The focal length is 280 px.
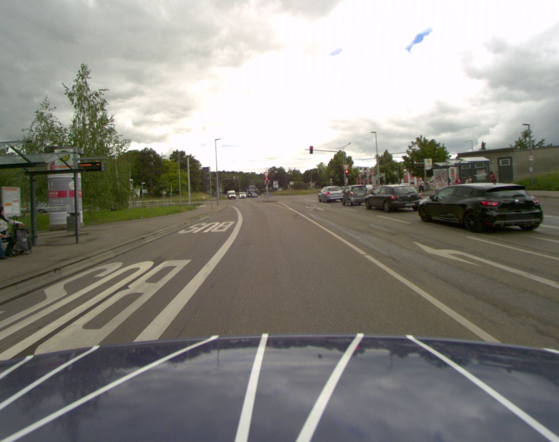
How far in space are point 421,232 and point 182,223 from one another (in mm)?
11483

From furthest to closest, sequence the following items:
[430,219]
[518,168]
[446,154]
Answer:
[446,154], [518,168], [430,219]

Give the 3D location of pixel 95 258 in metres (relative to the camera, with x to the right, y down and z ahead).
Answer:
(-4.81, 0.96, 7.19)

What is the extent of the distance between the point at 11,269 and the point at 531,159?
30203 millimetres

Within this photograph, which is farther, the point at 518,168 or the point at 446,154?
the point at 446,154

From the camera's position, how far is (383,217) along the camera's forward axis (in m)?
14.4

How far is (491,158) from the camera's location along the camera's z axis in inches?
1104

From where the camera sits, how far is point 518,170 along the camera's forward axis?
89.1 ft

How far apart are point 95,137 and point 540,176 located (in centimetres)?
3266

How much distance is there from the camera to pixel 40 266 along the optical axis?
6.36 metres

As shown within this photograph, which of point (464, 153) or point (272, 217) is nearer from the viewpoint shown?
point (272, 217)

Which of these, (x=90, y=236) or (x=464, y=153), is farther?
(x=464, y=153)

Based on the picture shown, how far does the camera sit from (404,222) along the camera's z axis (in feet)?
39.9

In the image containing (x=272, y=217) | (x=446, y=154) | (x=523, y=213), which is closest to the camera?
(x=523, y=213)

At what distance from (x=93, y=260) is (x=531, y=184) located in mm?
28611

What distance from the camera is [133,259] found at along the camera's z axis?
7.66 m

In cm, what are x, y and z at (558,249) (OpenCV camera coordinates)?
(633, 62, 688)

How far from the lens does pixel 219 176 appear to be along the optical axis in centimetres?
3380

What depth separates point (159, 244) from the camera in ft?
32.2

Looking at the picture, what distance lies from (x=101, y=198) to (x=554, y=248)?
75.3ft

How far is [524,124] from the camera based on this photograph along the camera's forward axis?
21.8 metres

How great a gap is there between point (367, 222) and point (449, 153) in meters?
30.1

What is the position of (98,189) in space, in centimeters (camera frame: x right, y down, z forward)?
(-1155, -200, 1719)
